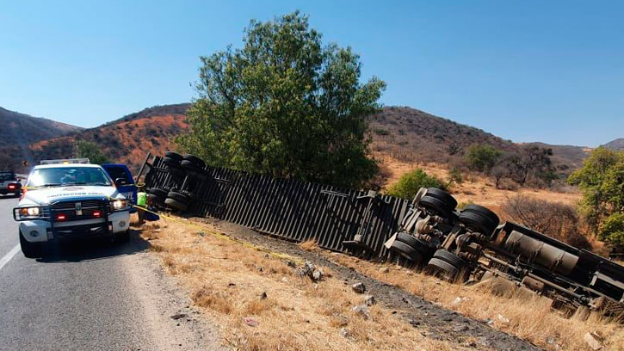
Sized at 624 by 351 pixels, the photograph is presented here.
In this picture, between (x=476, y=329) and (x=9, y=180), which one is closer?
(x=476, y=329)

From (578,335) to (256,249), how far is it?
7.12 metres

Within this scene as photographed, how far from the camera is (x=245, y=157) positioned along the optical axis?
56.1ft

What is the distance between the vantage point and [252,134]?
1686 centimetres

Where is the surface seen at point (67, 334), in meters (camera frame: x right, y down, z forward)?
(-2.71, 1.75, 4.04)

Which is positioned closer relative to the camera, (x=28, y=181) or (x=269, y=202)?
(x=28, y=181)

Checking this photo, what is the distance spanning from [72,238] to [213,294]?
3836 mm

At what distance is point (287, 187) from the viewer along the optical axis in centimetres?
1447

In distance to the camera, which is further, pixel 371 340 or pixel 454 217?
pixel 454 217

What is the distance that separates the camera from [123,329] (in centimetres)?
423

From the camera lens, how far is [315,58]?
18.8m

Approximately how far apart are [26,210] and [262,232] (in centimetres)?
810

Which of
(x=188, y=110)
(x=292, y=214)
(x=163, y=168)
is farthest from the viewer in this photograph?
(x=188, y=110)

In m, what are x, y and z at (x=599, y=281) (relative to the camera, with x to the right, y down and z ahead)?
(6.27, 2.35, 8.79)

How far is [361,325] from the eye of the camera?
16.5 feet

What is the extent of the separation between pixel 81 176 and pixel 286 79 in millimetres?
9518

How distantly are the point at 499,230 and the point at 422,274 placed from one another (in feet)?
7.16

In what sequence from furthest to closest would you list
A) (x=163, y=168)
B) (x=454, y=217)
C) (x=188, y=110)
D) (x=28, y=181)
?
(x=188, y=110) → (x=163, y=168) → (x=454, y=217) → (x=28, y=181)

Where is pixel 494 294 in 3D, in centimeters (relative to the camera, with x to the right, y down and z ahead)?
(404, 267, 878)

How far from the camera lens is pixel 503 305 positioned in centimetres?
795

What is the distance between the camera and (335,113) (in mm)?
18288

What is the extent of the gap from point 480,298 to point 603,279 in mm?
2723

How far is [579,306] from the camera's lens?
8.33 m
